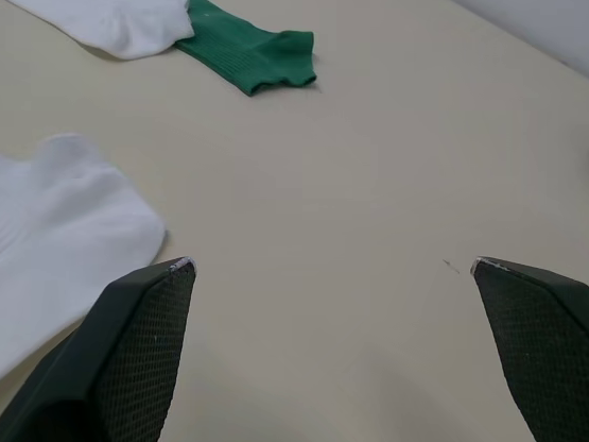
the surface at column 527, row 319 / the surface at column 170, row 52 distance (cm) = 32.2
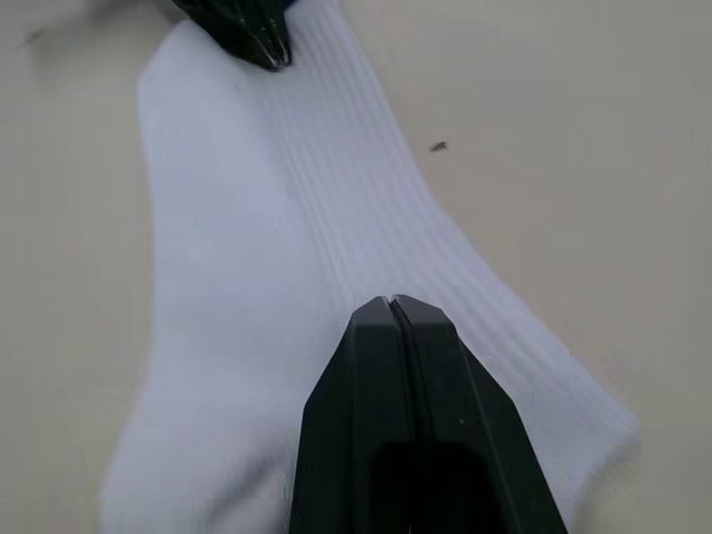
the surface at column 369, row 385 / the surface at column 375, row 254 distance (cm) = 5.0
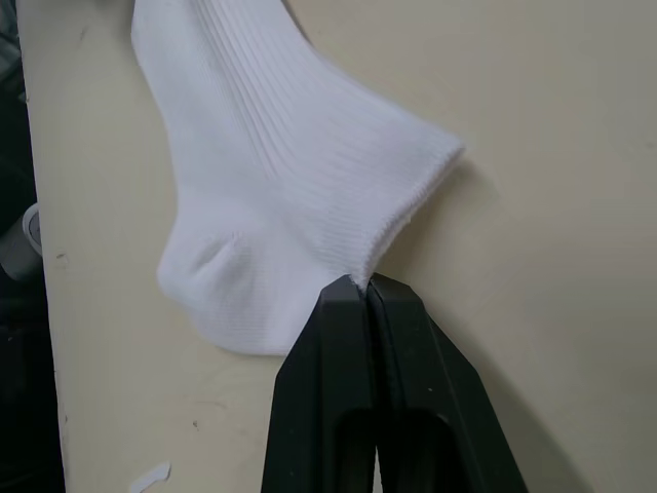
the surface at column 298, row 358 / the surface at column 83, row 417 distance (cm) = 13.1
